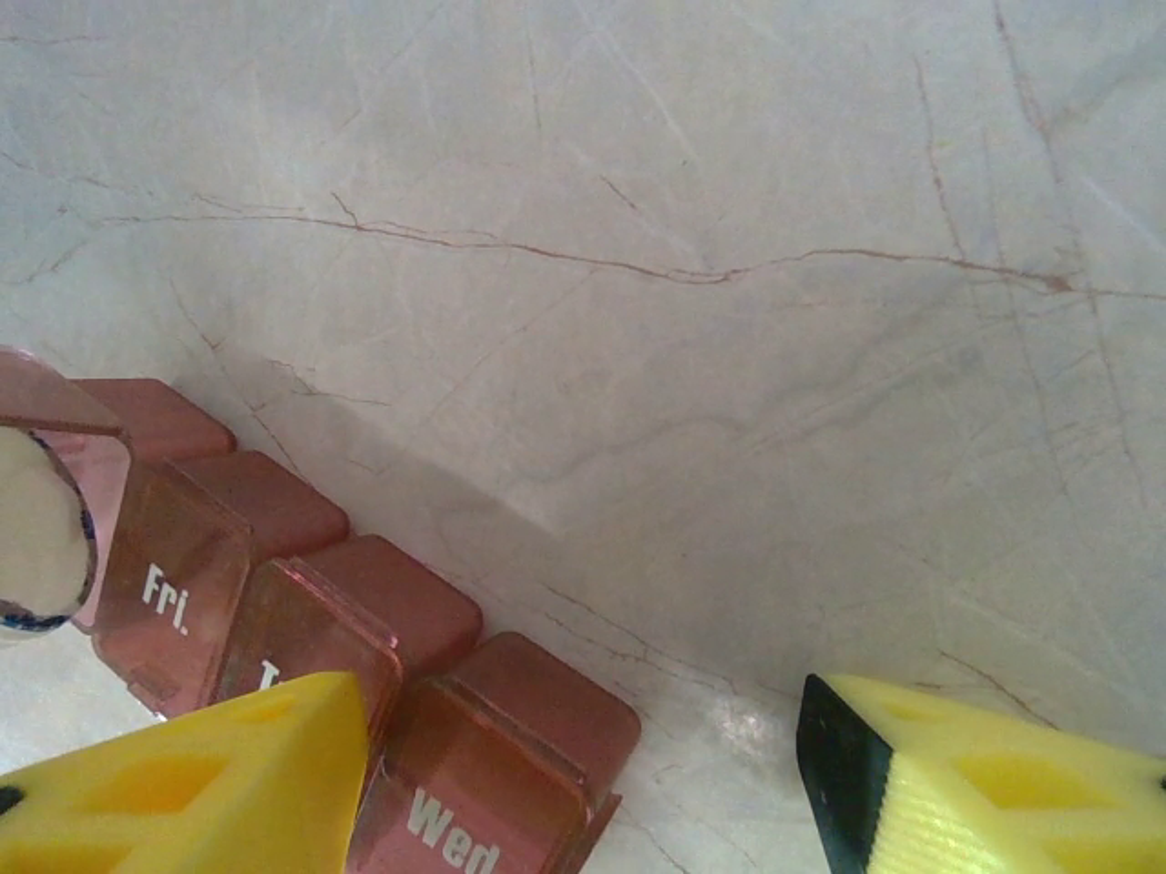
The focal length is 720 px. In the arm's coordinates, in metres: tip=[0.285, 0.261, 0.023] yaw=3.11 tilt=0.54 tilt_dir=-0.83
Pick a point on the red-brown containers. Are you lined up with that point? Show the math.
Red-brown containers: pixel (347, 627)
Spot straight below the gripper: (590, 704)
Error right in the image ≈ -0.031 m
Error up in the image ≈ 0.010 m
Image right, in the arm's axes = (cos(yaw), sin(yaw)) = (cos(3.11), sin(3.11)) = (-1.000, 0.032)
Image up, in the arm's axes = (-sin(yaw), cos(yaw)) = (-0.032, -1.000)
Move = error right × image right + error up × image up = -0.031 × (-1.000, 0.032) + 0.010 × (-0.032, -1.000) = (0.031, -0.011) m
New position = tip + move = (0.285, 0.261) + (0.031, -0.011) = (0.316, 0.250) m
Length of the move = √(0.031² + (-0.011)²) = 0.033 m
Lined up (within 0.02 m)? 0.033 ≥ 0.02, so no
